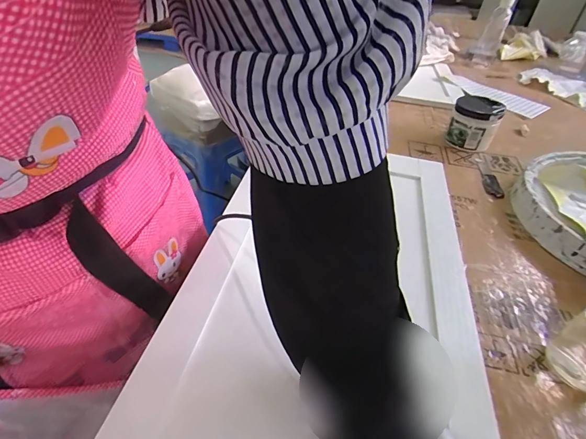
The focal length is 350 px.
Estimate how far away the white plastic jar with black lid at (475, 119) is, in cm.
62.0
